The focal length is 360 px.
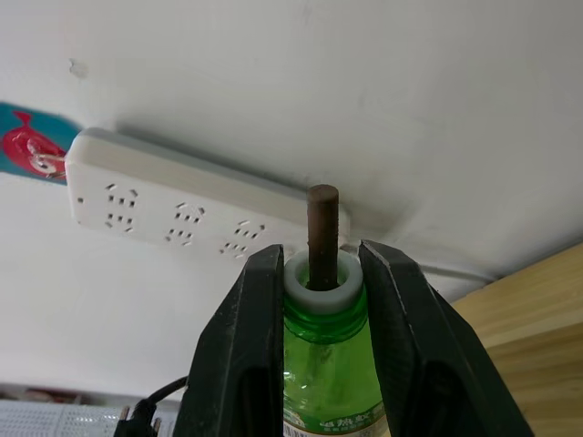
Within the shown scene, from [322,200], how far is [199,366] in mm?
41

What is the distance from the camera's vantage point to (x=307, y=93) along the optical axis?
18.9 cm

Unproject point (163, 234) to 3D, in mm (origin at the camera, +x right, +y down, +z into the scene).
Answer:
(-87, 11, 243)

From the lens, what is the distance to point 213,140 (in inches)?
8.60

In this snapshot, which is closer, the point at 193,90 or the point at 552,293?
the point at 193,90

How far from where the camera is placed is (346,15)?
0.515 feet

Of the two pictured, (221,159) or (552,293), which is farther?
(552,293)

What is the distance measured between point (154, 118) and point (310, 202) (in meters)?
0.161

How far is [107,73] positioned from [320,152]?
12.5 centimetres

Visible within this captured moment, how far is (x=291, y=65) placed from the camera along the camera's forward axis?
17.7 cm

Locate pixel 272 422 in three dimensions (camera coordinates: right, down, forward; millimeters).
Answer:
(-3, 37, 65)

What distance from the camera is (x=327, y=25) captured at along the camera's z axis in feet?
0.527

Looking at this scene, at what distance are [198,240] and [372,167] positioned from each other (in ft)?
0.427

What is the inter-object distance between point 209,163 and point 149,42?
2.88 inches

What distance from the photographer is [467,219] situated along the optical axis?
0.273 m

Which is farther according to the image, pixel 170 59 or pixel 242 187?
pixel 242 187

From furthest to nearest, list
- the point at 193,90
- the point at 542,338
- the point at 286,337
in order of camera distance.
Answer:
the point at 542,338 → the point at 193,90 → the point at 286,337

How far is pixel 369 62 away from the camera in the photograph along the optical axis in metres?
0.176

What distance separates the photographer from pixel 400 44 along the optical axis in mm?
168

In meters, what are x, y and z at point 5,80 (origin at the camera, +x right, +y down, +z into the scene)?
(-0.151, -0.073, 0.185)

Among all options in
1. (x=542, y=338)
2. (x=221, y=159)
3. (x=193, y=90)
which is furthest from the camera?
(x=542, y=338)

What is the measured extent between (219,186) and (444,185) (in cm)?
15.1

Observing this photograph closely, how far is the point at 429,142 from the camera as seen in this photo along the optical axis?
212 millimetres
